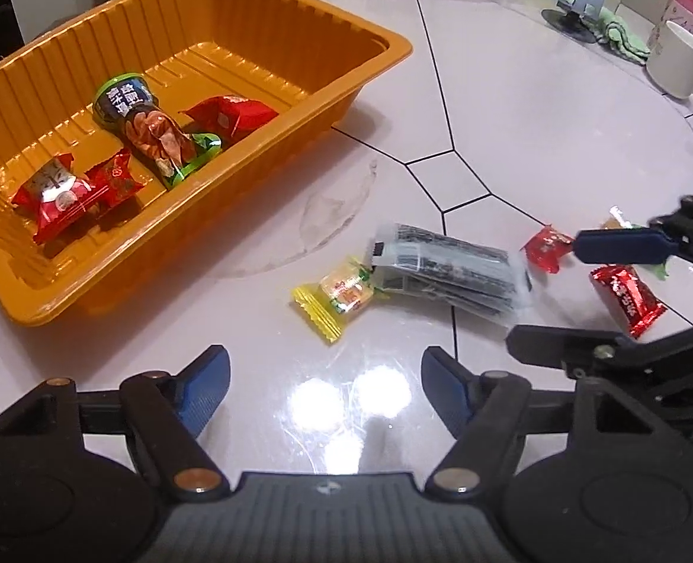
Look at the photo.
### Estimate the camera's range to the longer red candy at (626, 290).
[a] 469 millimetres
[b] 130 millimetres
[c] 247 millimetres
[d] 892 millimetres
c

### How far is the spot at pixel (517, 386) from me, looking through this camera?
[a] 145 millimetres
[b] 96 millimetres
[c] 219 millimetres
b

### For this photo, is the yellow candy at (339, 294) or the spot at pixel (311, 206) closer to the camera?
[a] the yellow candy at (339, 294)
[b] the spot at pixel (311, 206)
a

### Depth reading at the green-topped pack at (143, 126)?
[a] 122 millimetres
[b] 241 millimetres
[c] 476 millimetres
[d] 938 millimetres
b

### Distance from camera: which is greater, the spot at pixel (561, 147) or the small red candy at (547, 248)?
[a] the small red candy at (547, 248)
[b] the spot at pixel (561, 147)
b

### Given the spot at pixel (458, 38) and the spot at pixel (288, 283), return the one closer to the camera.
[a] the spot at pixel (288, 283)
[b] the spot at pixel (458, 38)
a

